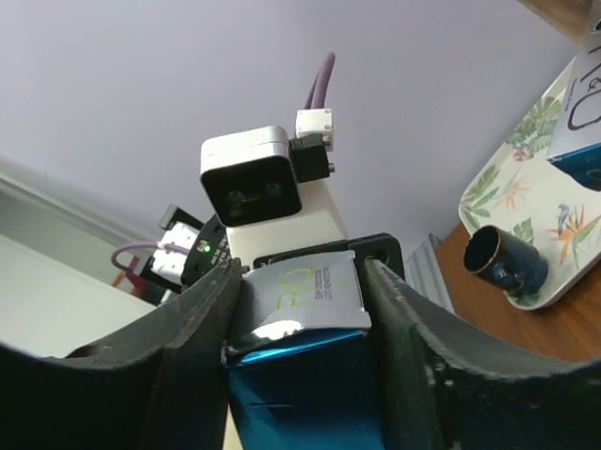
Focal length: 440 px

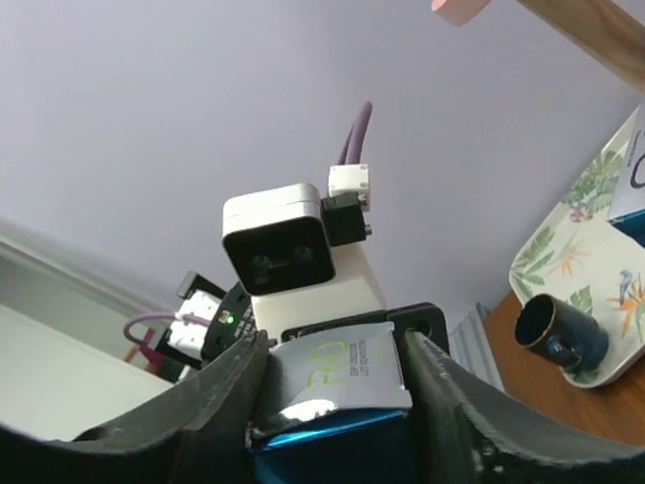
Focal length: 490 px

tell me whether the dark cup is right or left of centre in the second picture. Right
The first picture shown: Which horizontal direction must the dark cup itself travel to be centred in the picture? Left
